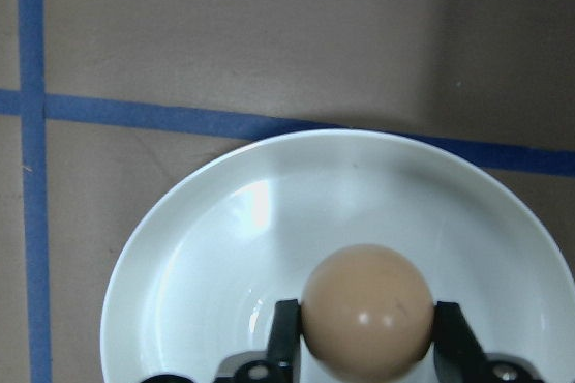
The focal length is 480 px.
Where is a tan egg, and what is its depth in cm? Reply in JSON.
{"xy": [368, 312], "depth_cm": 13.0}
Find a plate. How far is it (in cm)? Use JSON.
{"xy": [193, 267], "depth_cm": 19.3}
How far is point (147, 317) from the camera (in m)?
0.197
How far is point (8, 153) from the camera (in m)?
0.191
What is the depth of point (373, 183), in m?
0.181
